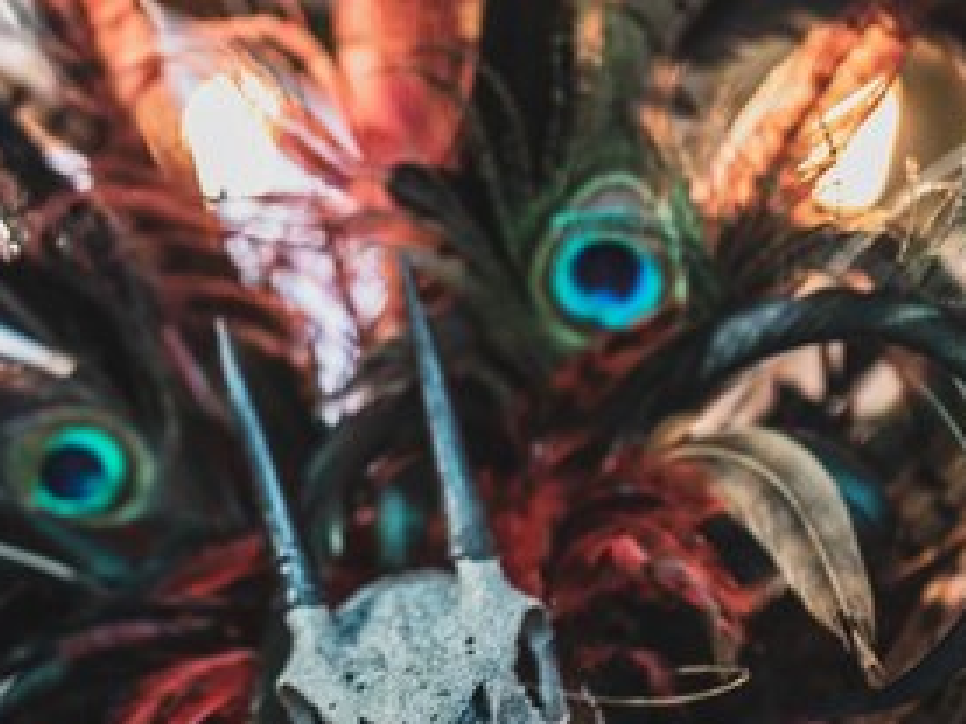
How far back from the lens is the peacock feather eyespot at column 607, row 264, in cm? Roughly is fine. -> 88 cm
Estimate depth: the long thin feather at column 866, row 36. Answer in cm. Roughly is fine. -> 86 cm
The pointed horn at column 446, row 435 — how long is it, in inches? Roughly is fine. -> 3 in
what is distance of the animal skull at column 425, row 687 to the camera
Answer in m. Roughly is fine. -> 0.80 m
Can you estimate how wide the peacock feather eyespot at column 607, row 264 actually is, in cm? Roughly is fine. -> 4 cm
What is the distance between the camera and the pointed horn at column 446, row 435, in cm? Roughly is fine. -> 82 cm
